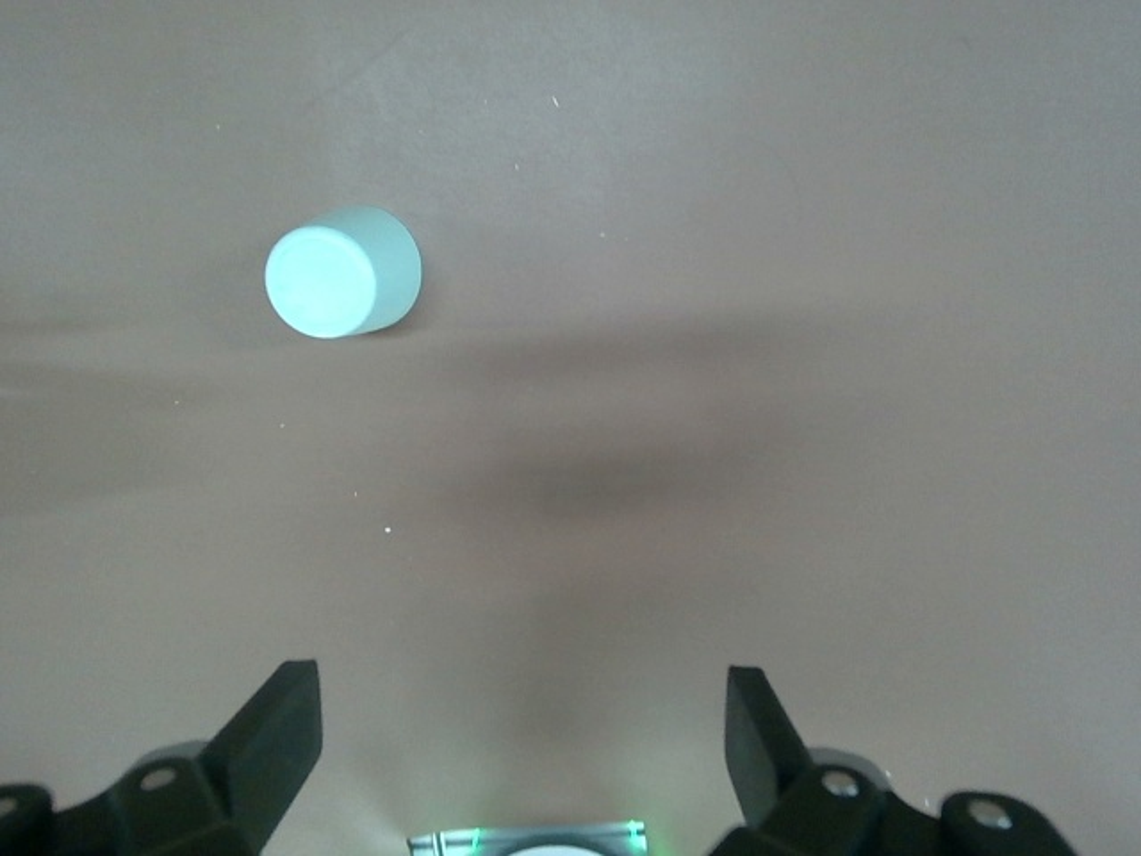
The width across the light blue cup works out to 6.2 centimetres.
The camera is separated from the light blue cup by 34.5 centimetres.
